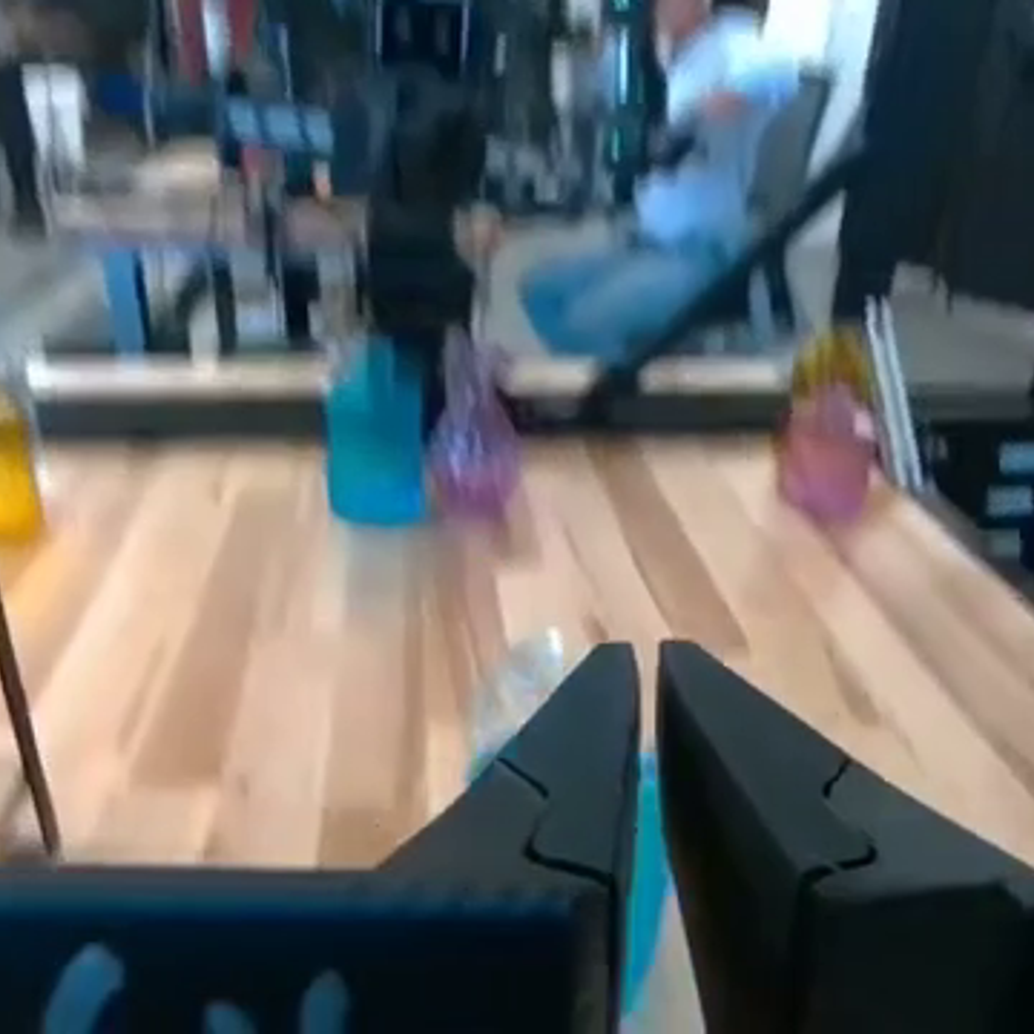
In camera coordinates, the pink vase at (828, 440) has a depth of 64 cm.
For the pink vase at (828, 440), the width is 7 cm.
